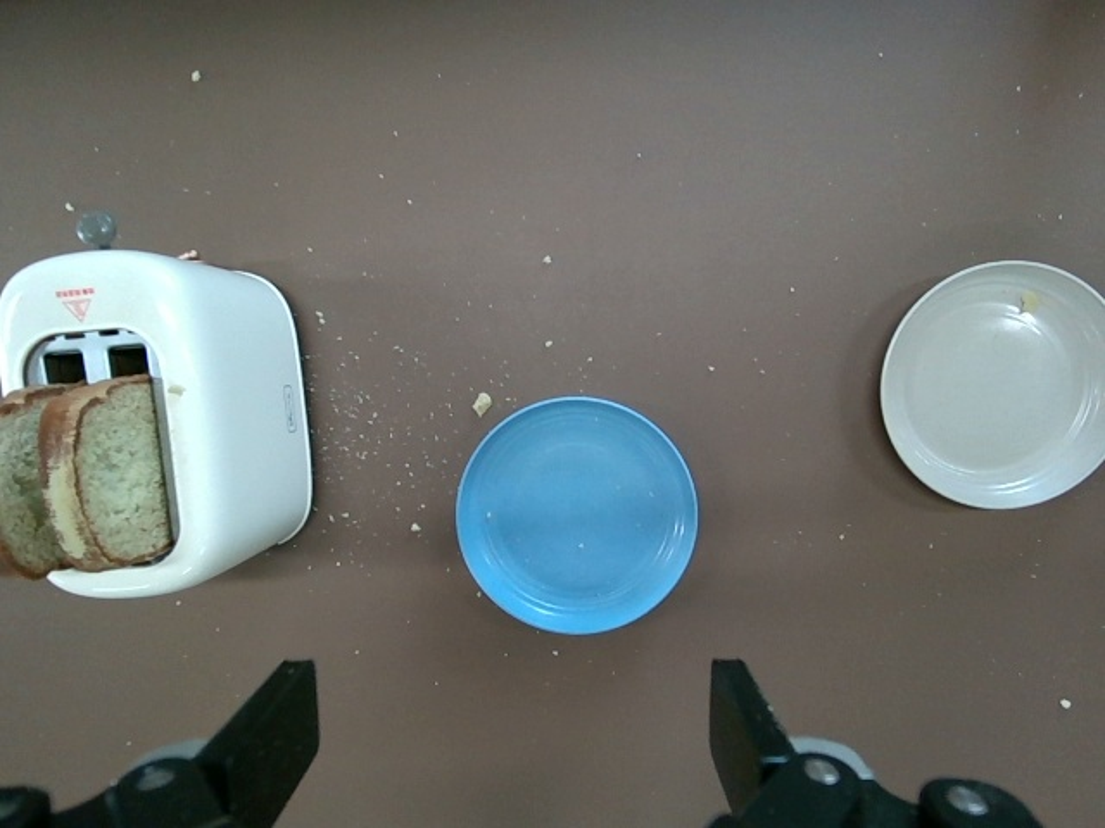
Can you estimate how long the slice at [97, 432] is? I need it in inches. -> I'd say 4.1 in.
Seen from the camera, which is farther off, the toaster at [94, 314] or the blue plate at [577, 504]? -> The blue plate.
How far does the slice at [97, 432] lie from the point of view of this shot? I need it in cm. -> That's 36.9 cm.
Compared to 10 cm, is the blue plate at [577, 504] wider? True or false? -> true
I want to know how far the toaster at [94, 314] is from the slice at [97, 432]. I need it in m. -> That's roughly 0.087 m.
